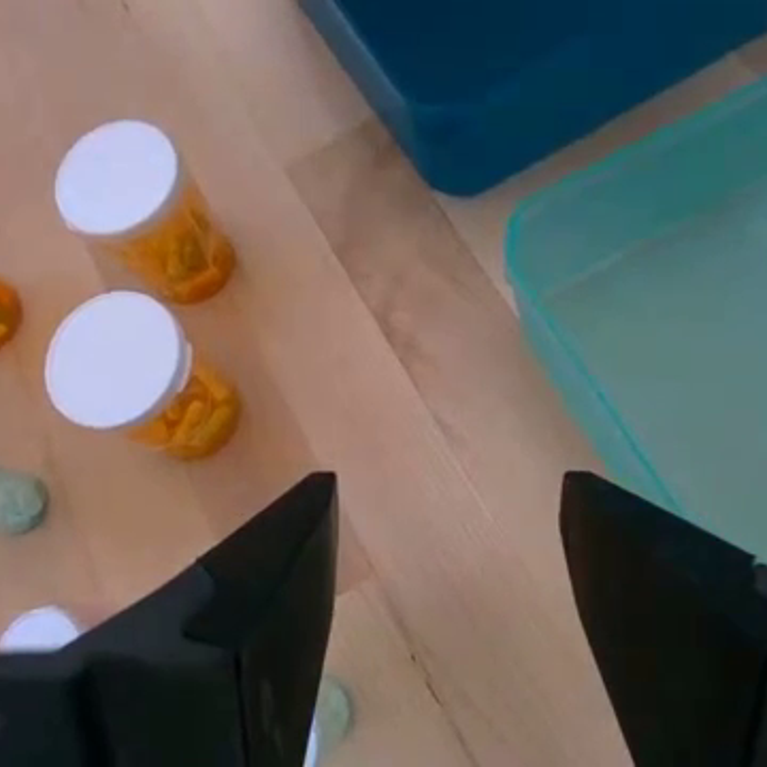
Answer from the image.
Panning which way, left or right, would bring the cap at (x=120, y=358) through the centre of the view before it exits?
Left.
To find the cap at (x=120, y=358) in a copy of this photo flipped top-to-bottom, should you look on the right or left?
Left.
